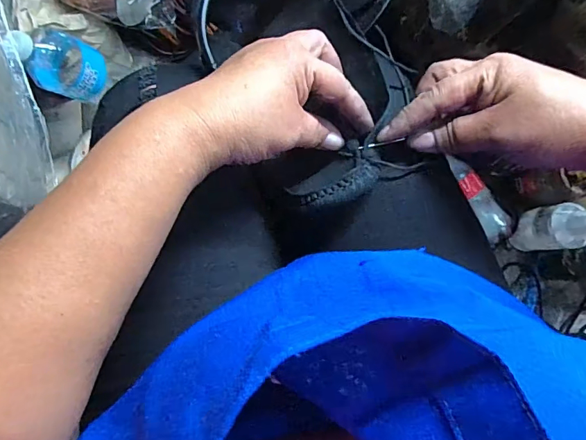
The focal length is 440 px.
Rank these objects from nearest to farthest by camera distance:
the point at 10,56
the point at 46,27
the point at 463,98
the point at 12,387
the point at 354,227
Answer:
the point at 12,387
the point at 463,98
the point at 354,227
the point at 10,56
the point at 46,27

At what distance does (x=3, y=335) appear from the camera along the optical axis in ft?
0.539

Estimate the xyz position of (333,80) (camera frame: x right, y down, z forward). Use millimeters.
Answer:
(24, -85, 264)

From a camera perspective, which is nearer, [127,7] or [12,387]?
[12,387]

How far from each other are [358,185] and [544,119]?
109 millimetres

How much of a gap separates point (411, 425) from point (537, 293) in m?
0.749

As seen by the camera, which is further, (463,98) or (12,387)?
(463,98)

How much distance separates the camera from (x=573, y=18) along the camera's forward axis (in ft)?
1.584

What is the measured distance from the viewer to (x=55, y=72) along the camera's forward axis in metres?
0.576

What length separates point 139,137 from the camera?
205 millimetres

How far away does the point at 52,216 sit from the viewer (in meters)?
0.187

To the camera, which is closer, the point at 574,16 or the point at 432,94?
the point at 432,94

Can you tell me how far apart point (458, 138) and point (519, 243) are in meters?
0.568

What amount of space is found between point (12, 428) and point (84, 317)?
4.7 cm

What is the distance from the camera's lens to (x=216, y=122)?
0.726ft

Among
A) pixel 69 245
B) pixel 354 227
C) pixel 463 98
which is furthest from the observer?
pixel 354 227

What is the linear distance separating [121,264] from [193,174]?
0.191 feet

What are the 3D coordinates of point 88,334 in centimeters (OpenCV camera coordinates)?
(-9.0, 5.0, 18.8)

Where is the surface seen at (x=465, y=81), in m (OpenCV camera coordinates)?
(0.106, -0.086, 0.276)

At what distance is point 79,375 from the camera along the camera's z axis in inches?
7.42

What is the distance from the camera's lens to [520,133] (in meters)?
0.263

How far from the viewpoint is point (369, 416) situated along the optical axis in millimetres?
154

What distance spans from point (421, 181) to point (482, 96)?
6.8cm
